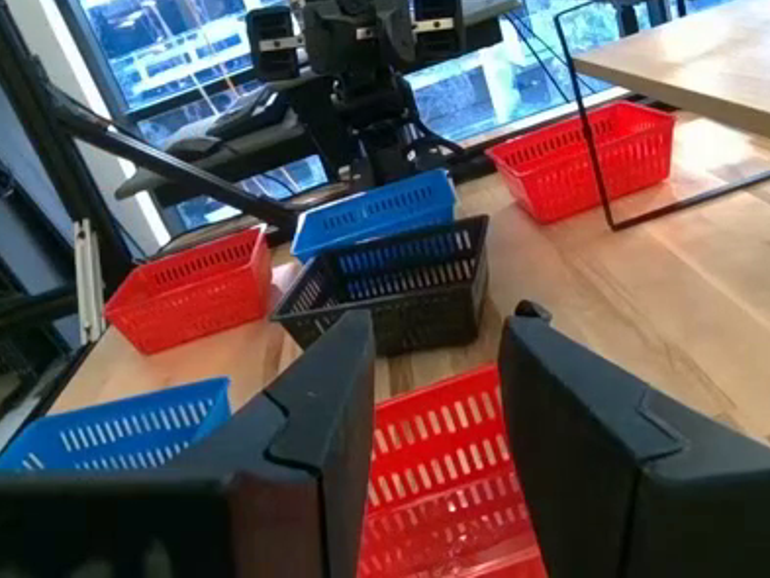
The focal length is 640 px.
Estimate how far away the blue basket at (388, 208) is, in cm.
61.7
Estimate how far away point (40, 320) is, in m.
0.783
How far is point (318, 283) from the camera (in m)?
0.539
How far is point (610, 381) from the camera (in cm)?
7.7
